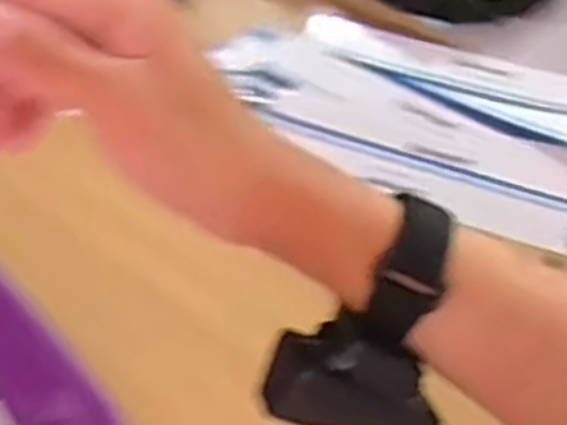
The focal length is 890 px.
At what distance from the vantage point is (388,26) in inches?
23.66

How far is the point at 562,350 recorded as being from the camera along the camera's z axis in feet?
1.060

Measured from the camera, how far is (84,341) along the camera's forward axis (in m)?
0.471

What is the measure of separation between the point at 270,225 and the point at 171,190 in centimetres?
3.7

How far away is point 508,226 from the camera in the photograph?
0.516m

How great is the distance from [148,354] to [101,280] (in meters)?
0.054

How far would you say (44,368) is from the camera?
0.440 metres

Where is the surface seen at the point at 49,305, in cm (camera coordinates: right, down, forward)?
(-12.7, 5.1, 48.2)

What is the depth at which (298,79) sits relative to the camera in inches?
22.37

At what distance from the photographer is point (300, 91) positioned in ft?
1.846

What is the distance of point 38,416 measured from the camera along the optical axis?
43.0 centimetres

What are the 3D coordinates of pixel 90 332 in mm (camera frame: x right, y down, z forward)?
(-103, 65, 474)

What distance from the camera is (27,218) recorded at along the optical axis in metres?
0.510

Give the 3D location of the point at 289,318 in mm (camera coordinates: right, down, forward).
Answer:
(3, 56, 464)

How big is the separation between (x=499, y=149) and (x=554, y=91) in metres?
0.058
